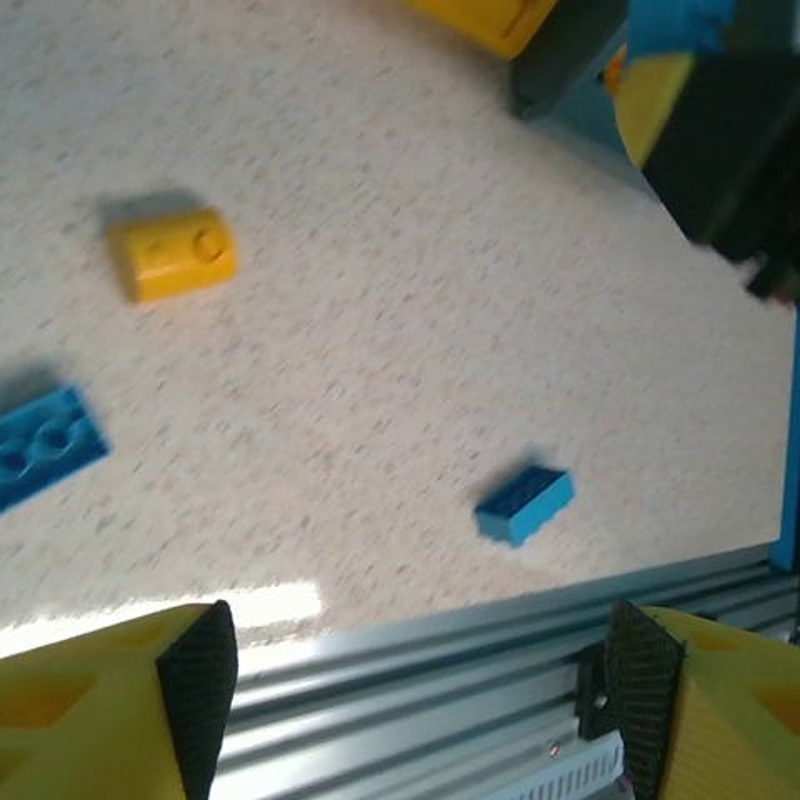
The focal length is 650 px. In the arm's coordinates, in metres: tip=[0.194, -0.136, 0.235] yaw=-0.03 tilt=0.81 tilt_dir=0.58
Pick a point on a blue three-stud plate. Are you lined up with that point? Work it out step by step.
Blue three-stud plate: at (2, 462)
Going straight down, the gripper lands at: (82, 467)
Offset right in the picture ~ -0.025 m
Offset up in the picture ~ 0.004 m
Picture right, in the arm's axes = (cos(yaw), sin(yaw)) = (cos(-0.03), sin(-0.03)) = (1.000, -0.030)
Picture up, in the arm's axes = (-sin(yaw), cos(yaw)) = (0.030, 1.000)
Move = offset right * picture right + offset up * picture up = -0.025 * (1.000, -0.030) + 0.004 * (0.030, 1.000) = (-0.025, 0.005) m
New position = tip + move = (0.194, -0.136) + (-0.025, 0.005) = (0.169, -0.131) m
Length of the move = sqrt((-0.025)**2 + 0.005**2) = 0.025 m
Lined up (within 0.02 m)? 0.025 >= 0.02, so no
